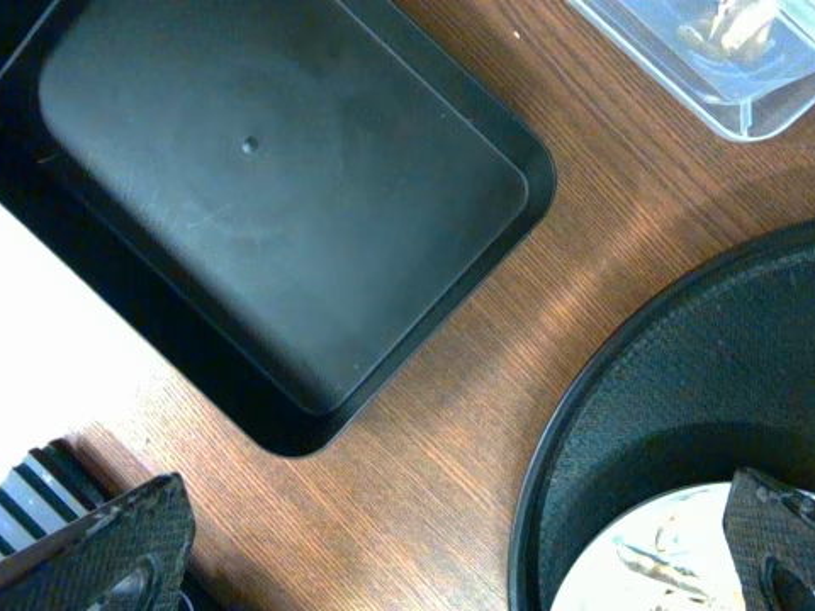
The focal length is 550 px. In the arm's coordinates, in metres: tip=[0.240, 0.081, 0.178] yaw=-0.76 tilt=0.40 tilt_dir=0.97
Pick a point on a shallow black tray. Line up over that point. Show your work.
Shallow black tray: pixel (776, 367)
Spot straight below the gripper: (485, 348)
Offset right in the image ≈ 0.145 m
Offset up in the image ≈ -0.007 m
Image right, in the arm's axes = (cos(yaw), sin(yaw)) = (cos(-0.76), sin(-0.76)) = (0.725, -0.689)
Image up, in the arm's axes = (-sin(yaw), cos(yaw)) = (0.689, 0.725)
Move = offset right · image right + offset up · image up = 0.145 · (0.725, -0.689) + (-0.007) · (0.689, 0.725) = (0.100, -0.105) m
New position = tip + move = (0.240, 0.081) + (0.100, -0.105) = (0.340, -0.024) m
Distance to move = √(0.100² + (-0.105)²) = 0.145 m
Lined up already (within 0.02 m)? 0.145 ≥ 0.02, so no
